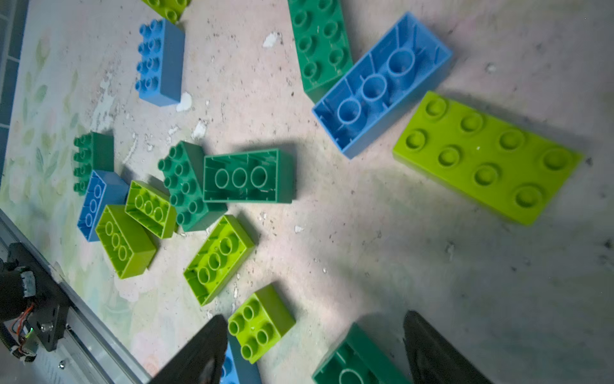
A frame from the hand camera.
- Is it a move to the right to line the TCP up with the small blue brick located at (x=107, y=188)?
= no
- how do i move the hand so it points straight at the lime brick located at (x=493, y=160), left/right and up/down
Measure in millimeters. A rough figure will do. Just the number. Count right and down as positive.
= [+79, -60]
- What's the depth of the lime brick located at (x=493, y=160) in this frame, in millimeters? A rough figure will do. Just the number.
= 93
- After going 300 mm forward, am I still short of the small blue brick located at (x=107, y=188)?
= no
